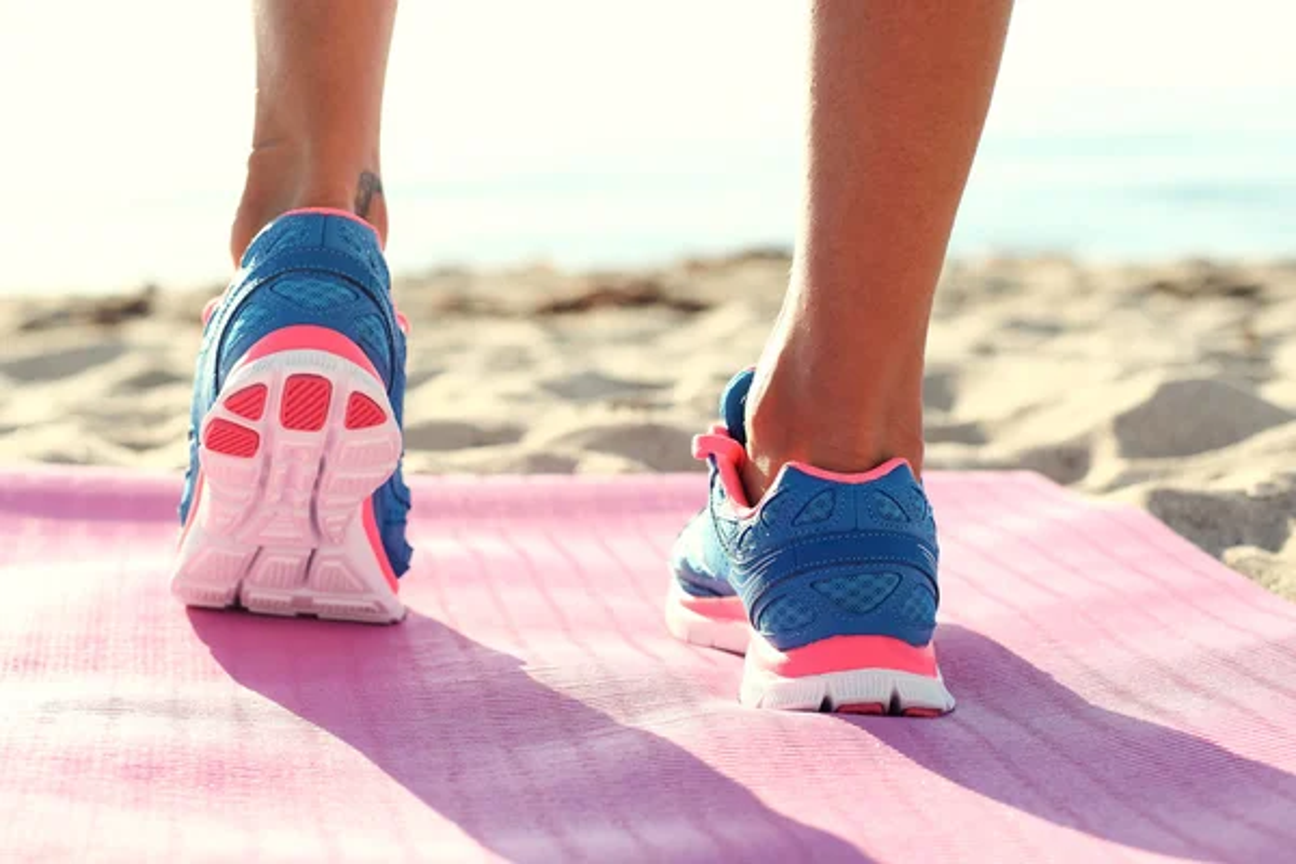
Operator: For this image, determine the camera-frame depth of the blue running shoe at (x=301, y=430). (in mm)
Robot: Approximately 976 mm
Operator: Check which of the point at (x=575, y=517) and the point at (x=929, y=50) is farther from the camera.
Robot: The point at (x=575, y=517)
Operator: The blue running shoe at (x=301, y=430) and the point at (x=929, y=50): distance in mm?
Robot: Approximately 271 mm
